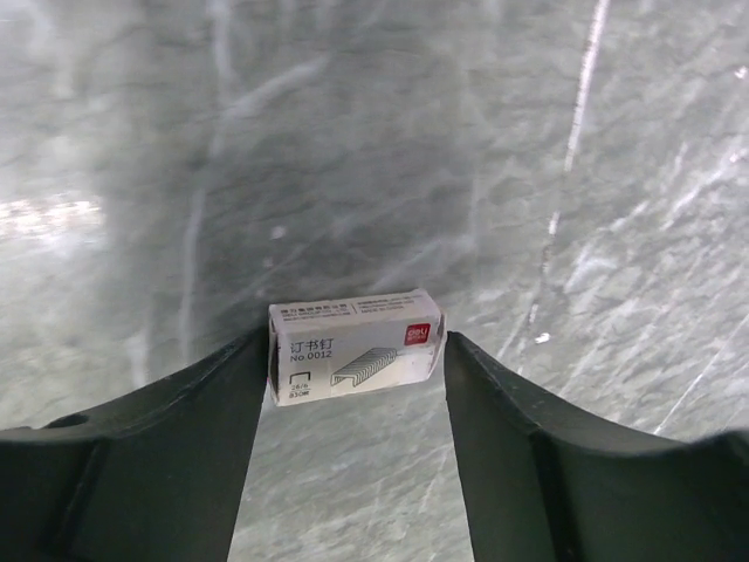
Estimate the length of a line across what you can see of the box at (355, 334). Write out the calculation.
True size: about 3.2 cm
Opposite edges: (351, 298), (362, 392)
Size in the image = sqrt((362 - 351)^2 + (392 - 298)^2) = 95 px
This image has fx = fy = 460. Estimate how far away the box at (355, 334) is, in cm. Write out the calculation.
Depth = focal length * true size / size in the image = 460 * 3.2 / 95 = 15.5 cm
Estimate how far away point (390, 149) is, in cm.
13.4
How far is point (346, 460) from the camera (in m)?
0.199
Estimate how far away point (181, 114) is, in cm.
11.1
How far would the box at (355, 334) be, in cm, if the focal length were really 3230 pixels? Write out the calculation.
Depth = focal length * true size / size in the image = 3230 * 3.2 / 95 = 108.8 cm
